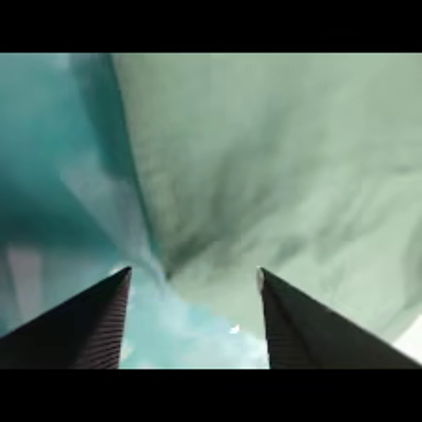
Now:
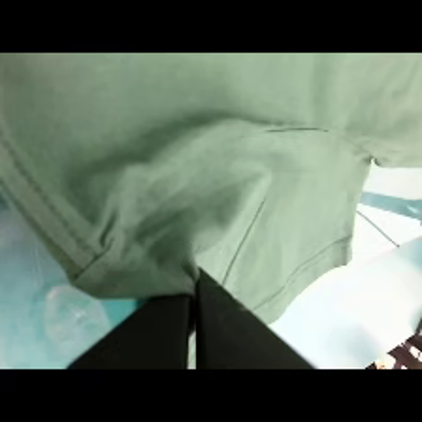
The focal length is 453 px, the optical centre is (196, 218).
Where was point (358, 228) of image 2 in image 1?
out of view
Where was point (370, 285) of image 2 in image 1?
out of view
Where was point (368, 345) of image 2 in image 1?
out of view
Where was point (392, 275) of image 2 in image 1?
out of view
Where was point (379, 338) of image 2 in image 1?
out of view
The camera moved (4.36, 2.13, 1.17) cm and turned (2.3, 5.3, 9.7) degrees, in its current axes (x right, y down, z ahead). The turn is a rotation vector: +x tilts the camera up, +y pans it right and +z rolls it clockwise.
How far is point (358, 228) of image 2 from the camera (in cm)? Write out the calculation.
Same point in image 1: out of view, so can't triangulate
Depth ≈ 36.2 cm
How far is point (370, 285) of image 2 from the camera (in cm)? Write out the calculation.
Same point in image 1: out of view, so can't triangulate
Depth ≈ 41.8 cm
